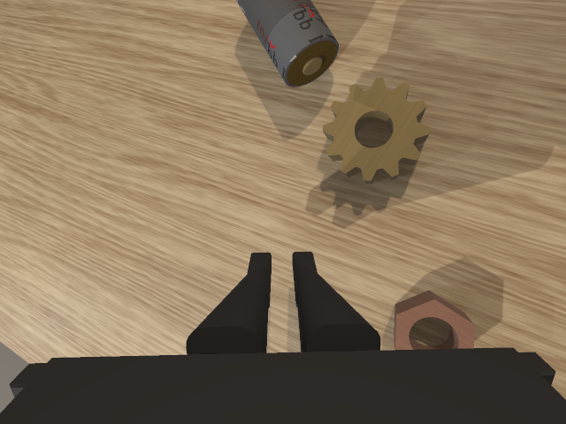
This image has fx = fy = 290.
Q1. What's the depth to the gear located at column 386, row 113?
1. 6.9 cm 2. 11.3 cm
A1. 2.

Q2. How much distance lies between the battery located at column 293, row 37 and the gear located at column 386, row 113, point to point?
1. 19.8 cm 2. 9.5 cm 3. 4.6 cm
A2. 3.

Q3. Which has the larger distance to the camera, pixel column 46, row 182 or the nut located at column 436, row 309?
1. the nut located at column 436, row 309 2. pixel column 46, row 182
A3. 2.

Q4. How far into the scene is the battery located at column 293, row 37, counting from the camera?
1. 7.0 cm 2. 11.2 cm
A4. 2.

